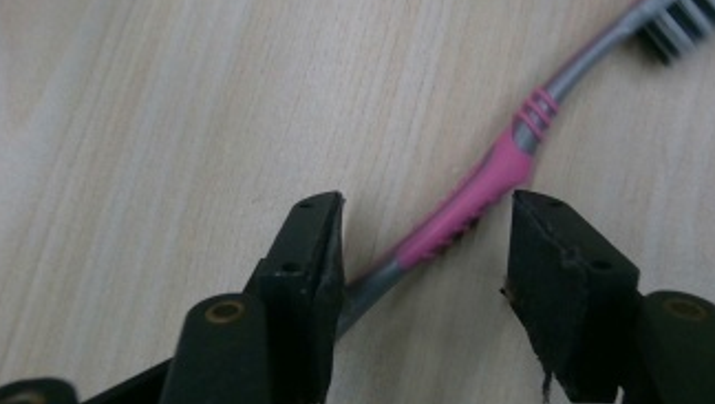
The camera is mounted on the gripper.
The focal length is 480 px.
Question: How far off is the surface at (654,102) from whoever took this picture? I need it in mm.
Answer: 112 millimeters

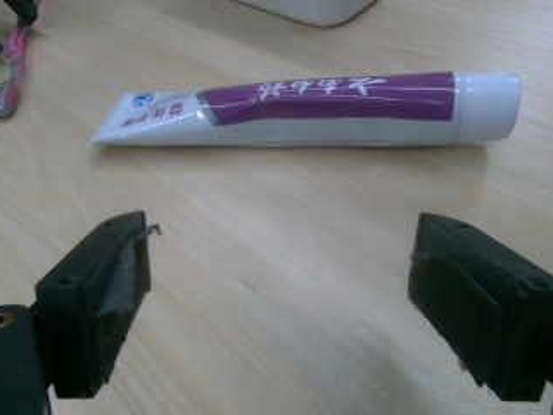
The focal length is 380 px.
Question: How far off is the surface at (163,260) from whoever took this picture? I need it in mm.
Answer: 162 millimeters

